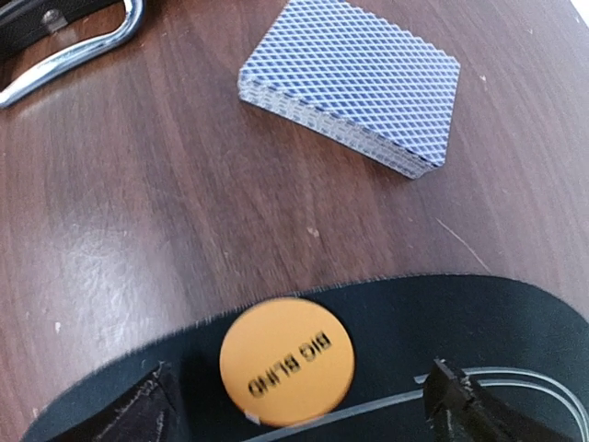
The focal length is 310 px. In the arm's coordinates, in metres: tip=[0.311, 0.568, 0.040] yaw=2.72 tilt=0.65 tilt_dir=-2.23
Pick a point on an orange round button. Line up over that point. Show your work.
Orange round button: pixel (287, 352)
Going straight down, the gripper lands at: (298, 377)
Error right in the picture ≈ -0.003 m
Error up in the picture ≈ 0.010 m
Picture right, in the arm's axes = (cos(yaw), sin(yaw)) = (cos(2.72), sin(2.72)) = (-0.912, 0.409)
Picture up, in the arm's axes = (-sin(yaw), cos(yaw)) = (-0.409, -0.912)
Move = error right * picture right + error up * picture up = -0.003 * (-0.912, 0.409) + 0.010 * (-0.409, -0.912) = (-0.001, -0.010) m
Target = tip + move = (0.311, 0.568) + (-0.001, -0.010) = (0.310, 0.558) m
Distance to move = sqrt((-0.001)^2 + (-0.010)^2) = 0.010 m
Lined up before moving (within 0.02 m)? 0.010 < 0.02, so yes
